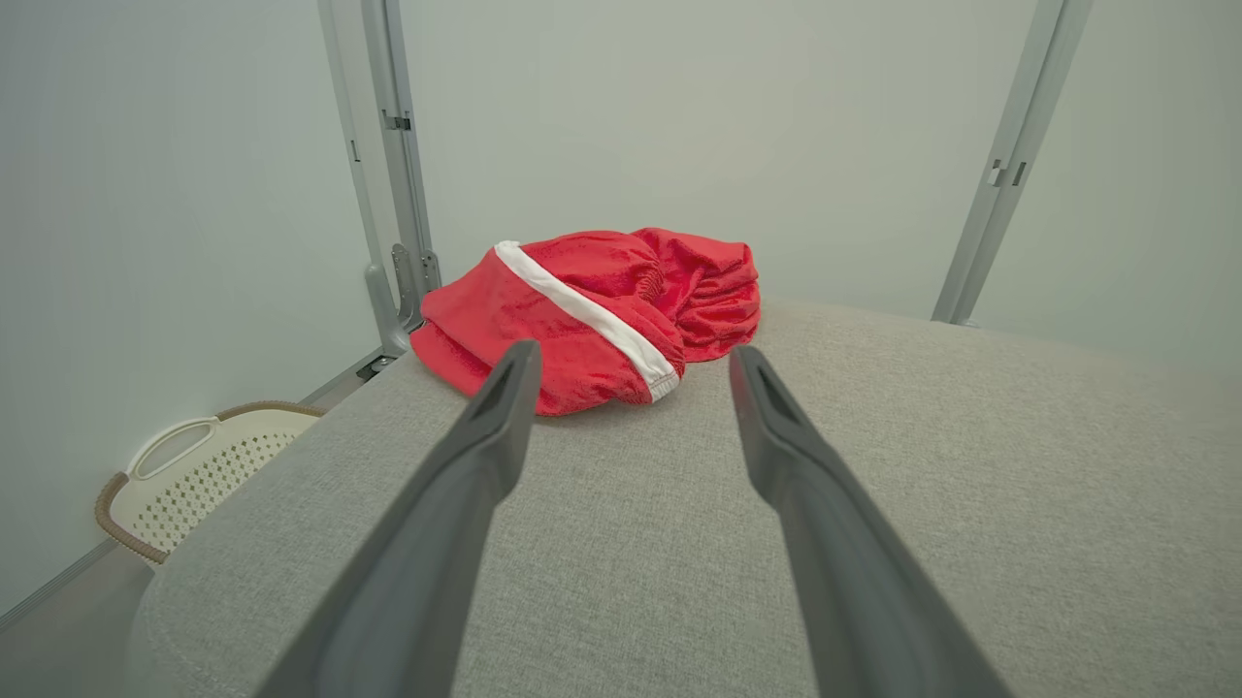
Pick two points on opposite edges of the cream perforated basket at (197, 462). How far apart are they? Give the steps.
Physical size ≈ 21.6 cm
Edge pixels: (114, 540), (263, 401)
Apparent size = √((263 - 114)² + (540 - 401)²) = 204 px
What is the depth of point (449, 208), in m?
0.891
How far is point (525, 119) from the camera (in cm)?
78.0
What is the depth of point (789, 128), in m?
0.689
